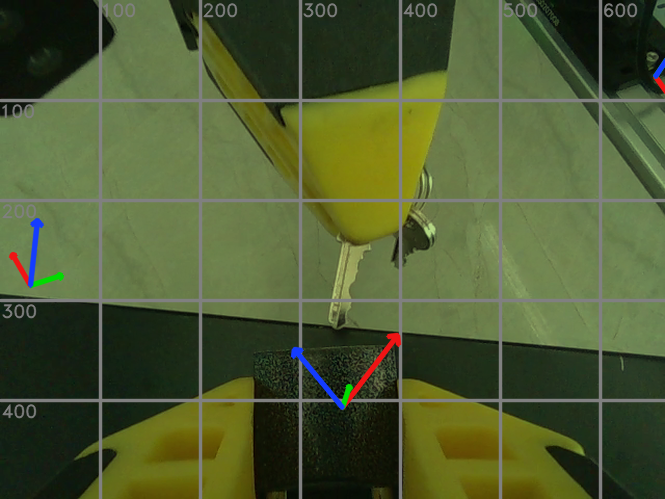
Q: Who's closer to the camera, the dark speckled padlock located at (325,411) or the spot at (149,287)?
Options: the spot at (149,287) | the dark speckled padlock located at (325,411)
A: the dark speckled padlock located at (325,411)
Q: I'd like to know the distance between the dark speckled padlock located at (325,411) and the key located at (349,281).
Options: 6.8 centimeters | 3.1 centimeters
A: 3.1 centimeters
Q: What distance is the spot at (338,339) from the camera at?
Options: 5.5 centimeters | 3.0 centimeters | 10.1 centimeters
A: 10.1 centimeters
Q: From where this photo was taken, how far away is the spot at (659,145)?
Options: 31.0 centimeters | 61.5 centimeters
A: 31.0 centimeters
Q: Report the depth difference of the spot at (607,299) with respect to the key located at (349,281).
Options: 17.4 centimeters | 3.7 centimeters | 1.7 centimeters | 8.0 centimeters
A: 17.4 centimeters
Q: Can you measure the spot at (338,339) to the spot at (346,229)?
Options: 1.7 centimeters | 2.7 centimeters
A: 2.7 centimeters
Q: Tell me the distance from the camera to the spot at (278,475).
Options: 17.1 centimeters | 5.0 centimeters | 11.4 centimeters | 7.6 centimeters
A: 7.6 centimeters
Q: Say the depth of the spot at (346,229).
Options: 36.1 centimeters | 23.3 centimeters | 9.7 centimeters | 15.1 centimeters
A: 9.7 centimeters
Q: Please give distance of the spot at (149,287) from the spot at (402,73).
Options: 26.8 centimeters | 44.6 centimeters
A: 26.8 centimeters
